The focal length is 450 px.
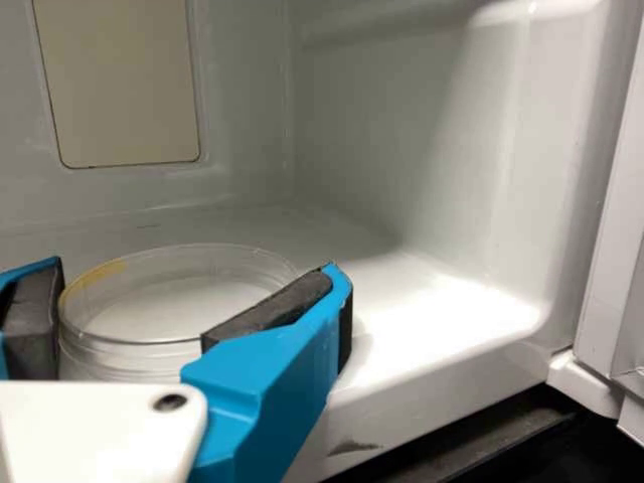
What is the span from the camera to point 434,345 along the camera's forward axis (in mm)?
183

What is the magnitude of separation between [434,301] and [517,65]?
0.106m

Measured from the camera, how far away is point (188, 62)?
0.343 m

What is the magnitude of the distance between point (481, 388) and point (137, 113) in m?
0.292

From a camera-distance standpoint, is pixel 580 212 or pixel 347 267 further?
pixel 347 267

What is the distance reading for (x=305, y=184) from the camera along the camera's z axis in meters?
0.383

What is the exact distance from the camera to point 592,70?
15.7cm

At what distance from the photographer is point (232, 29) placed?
352 mm

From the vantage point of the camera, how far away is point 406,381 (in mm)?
169

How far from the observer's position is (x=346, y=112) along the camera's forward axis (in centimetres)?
31.1

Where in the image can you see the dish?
[162, 314]

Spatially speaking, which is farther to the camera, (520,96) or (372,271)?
(372,271)

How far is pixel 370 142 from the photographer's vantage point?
290 mm

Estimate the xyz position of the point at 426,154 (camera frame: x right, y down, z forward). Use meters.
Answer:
(0.058, -0.044, 0.242)

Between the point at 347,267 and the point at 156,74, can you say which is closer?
the point at 347,267

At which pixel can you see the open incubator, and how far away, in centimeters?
(452, 202), 22.9 centimeters

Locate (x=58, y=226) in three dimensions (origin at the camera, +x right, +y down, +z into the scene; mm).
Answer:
(-188, -8, 331)

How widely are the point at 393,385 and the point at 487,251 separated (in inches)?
3.31

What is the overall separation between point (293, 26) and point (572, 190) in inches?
10.31
